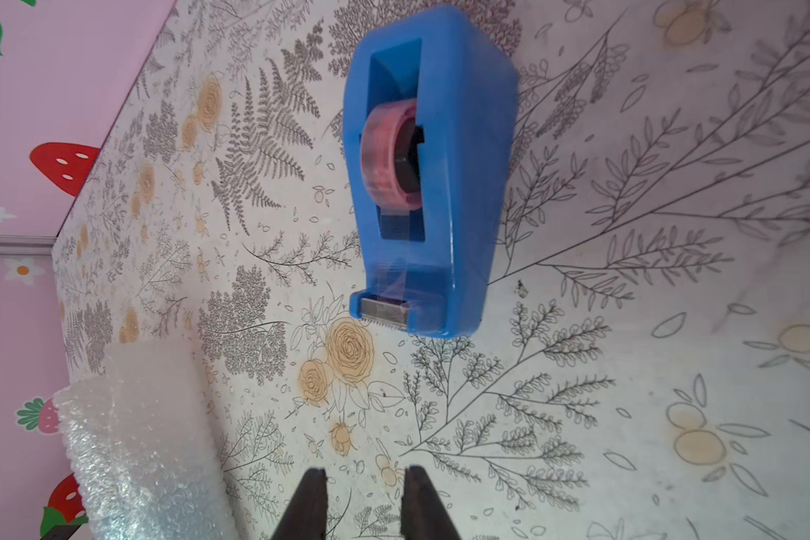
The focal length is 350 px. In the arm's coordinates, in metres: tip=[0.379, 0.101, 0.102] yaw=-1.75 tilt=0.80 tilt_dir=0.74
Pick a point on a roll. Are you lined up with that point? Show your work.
Roll: pixel (149, 473)
Spot straight below the gripper: (485, 405)
Error right in the picture ≈ -0.249 m
Error up in the picture ≈ -0.090 m
Picture right, in the arm's axes = (cos(yaw), sin(yaw)) = (cos(-1.75), sin(-1.75)) = (-0.178, -0.984)
Picture up, in the arm's axes = (-sin(yaw), cos(yaw)) = (0.984, -0.178)
Move = error right × picture right + error up × picture up = -0.249 × (-0.178, -0.984) + (-0.090) × (0.984, -0.178) = (-0.044, 0.261) m
New position = tip + move = (0.379, 0.101) + (-0.044, 0.261) = (0.335, 0.362) m
Length of the move = √((-0.044)² + 0.261²) = 0.265 m
Lined up (within 0.02 m)? 0.265 ≥ 0.02, so no
